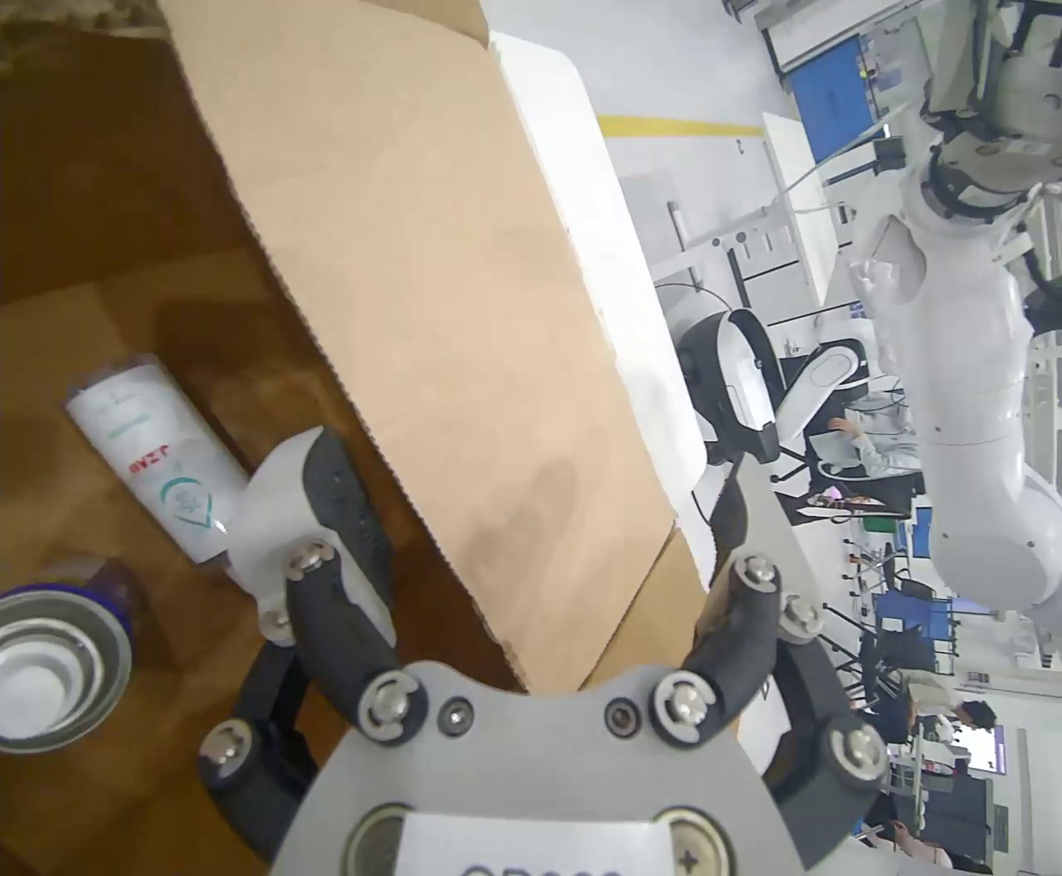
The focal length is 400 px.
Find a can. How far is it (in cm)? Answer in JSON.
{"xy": [134, 415], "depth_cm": 15.2}
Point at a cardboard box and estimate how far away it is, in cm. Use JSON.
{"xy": [382, 172], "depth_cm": 11.2}
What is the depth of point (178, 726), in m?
0.174
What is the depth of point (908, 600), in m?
3.225
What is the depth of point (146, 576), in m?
0.175
